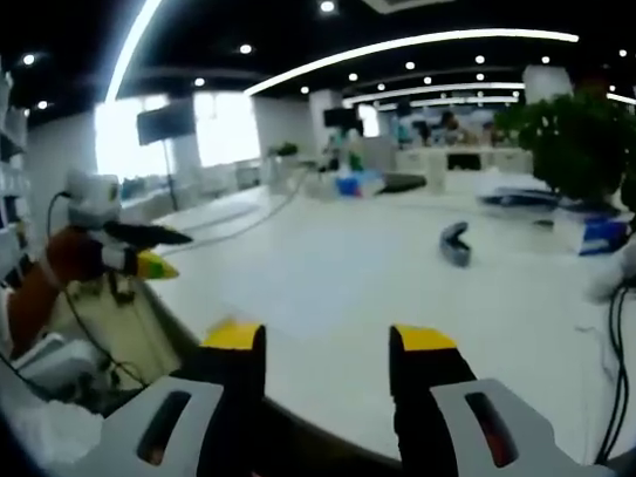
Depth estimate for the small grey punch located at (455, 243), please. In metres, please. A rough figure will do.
0.31 metres

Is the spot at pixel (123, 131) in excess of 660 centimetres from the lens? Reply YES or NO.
NO

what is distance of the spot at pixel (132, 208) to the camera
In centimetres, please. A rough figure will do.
183 centimetres

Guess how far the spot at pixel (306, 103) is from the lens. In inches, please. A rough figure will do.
233 inches

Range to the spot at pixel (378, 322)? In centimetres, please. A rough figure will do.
23 centimetres

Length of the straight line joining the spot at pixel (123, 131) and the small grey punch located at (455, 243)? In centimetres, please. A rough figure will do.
478 centimetres

